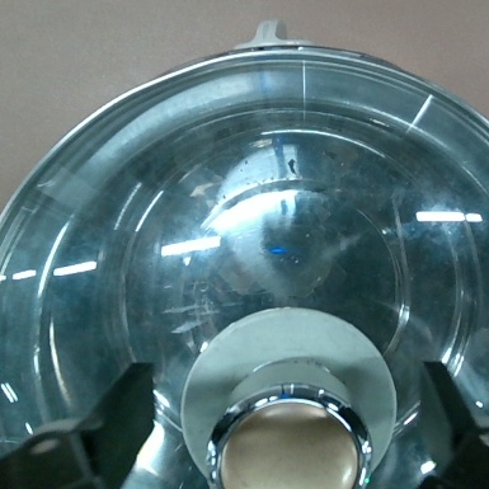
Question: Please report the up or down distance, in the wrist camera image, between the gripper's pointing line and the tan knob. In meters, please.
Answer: 0.012 m down

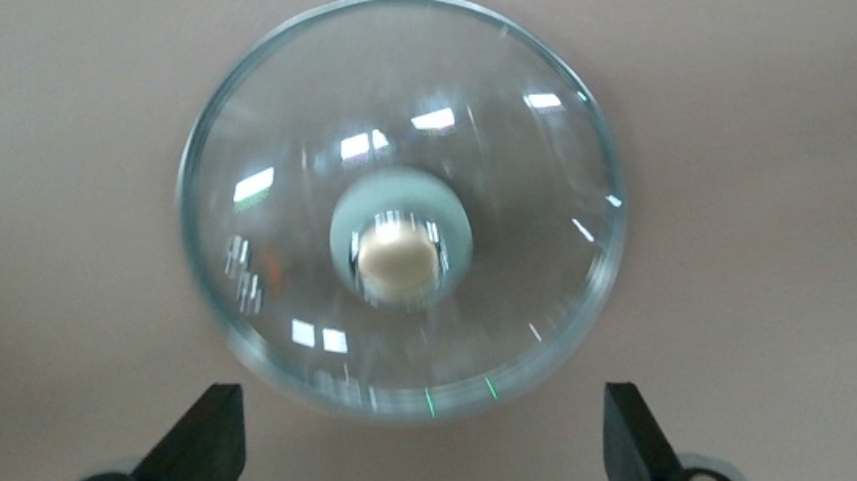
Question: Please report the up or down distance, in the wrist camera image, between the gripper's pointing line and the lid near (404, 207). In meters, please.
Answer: 0.027 m up

